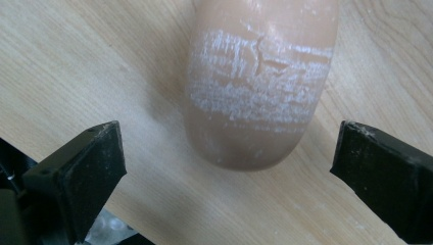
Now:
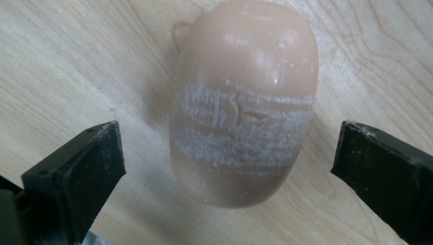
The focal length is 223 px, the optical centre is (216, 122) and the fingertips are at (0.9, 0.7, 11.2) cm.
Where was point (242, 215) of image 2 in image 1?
[244, 197]
